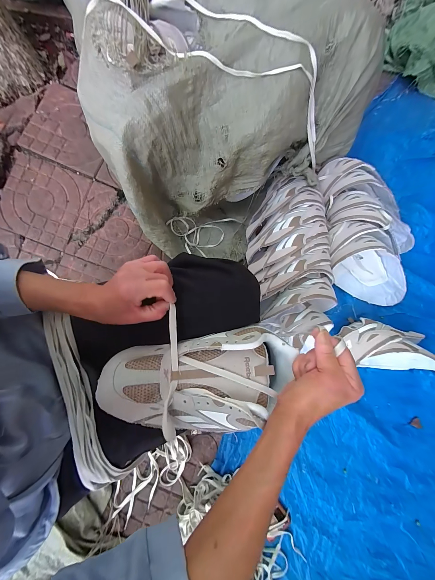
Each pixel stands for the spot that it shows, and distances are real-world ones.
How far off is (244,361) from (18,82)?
1.140 m

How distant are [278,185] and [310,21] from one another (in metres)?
0.298

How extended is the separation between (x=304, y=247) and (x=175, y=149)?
38.4cm

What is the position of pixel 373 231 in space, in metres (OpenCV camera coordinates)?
(0.404, -0.152, 0.594)

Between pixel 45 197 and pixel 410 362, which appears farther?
pixel 45 197

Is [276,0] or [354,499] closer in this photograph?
[276,0]

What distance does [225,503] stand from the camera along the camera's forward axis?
0.690 ft

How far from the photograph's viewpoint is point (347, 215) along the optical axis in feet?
2.090

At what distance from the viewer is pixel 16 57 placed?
2.377 ft

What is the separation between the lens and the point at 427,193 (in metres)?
0.766

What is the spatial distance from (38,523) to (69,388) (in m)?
0.150

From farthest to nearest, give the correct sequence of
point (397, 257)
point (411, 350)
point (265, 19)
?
1. point (397, 257)
2. point (411, 350)
3. point (265, 19)

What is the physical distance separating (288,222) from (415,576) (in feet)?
3.035

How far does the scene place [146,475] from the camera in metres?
0.611

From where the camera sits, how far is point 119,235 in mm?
750

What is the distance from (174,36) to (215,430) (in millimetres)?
739

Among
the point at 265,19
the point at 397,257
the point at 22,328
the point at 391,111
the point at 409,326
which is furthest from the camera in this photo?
the point at 391,111

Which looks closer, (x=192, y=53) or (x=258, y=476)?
(x=258, y=476)

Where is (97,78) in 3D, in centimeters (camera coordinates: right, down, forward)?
(-22.9, -40.2, 43.7)

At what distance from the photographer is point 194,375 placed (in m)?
0.279

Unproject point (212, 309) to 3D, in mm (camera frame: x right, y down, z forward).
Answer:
(-6, 28, 324)

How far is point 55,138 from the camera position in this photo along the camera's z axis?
2.451 feet

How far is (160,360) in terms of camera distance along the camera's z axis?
11.38 inches
